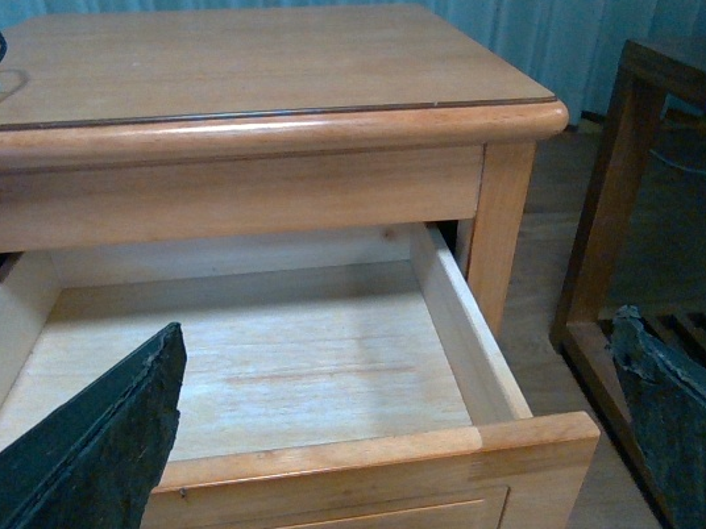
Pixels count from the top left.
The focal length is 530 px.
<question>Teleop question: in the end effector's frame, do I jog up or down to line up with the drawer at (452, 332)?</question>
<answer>Move down.</answer>
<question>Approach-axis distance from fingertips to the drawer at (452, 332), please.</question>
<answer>0.218 m in the pointing direction.</answer>
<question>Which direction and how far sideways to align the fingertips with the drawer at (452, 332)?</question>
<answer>0.069 m right or so.</answer>
